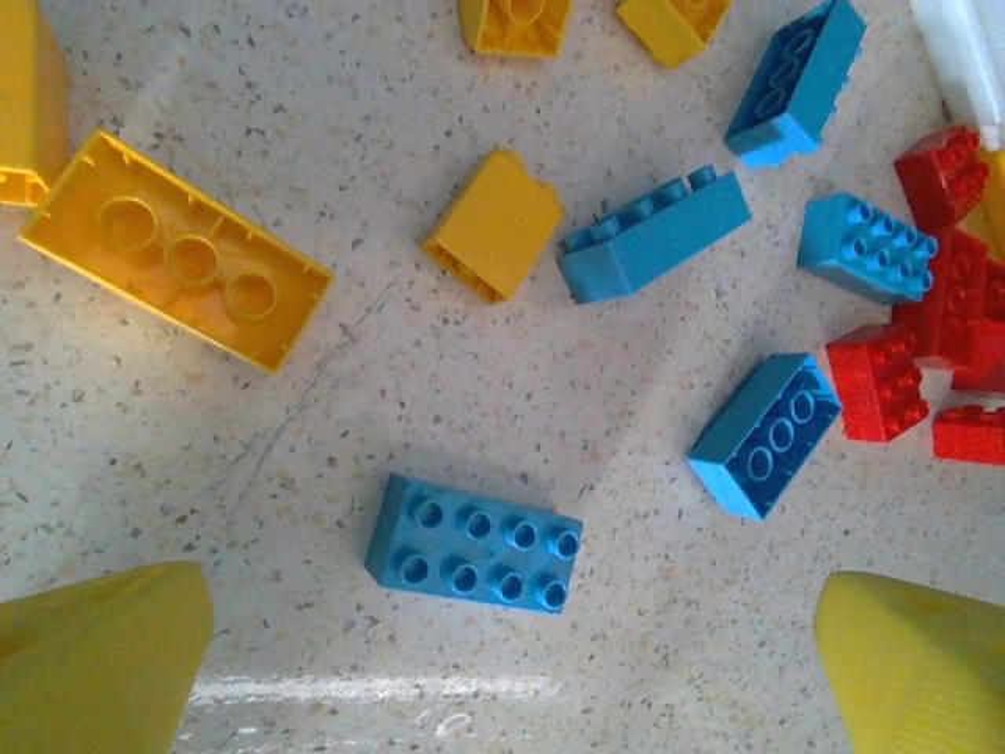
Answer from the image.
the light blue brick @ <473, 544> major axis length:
6.6 cm.
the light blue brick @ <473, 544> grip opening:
3.0 cm.
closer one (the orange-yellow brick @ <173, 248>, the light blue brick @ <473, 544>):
The orange-yellow brick.
